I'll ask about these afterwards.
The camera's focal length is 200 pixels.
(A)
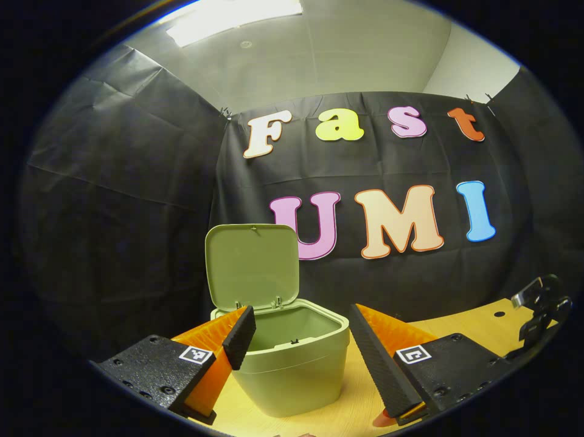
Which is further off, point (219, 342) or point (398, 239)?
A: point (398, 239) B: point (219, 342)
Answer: A
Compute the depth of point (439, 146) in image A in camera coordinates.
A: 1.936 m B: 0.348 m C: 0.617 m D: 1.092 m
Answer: C
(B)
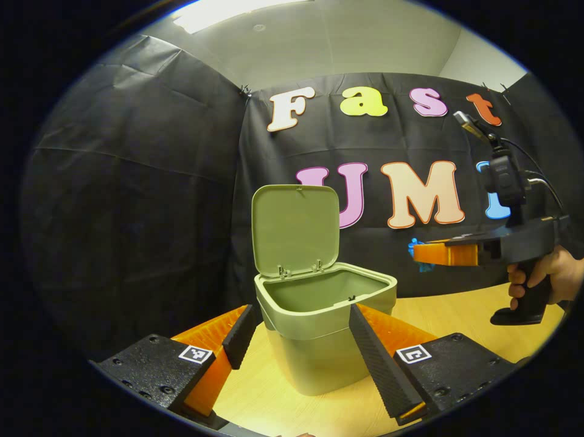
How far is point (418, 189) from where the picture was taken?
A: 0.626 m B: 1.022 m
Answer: A
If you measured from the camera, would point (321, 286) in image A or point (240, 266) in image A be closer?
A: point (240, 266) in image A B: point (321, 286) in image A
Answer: A
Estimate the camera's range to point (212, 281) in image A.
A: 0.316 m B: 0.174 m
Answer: A
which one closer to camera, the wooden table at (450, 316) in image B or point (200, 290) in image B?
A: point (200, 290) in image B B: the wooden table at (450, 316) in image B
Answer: B
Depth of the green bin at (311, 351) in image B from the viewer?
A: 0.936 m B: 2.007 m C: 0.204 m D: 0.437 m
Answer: C
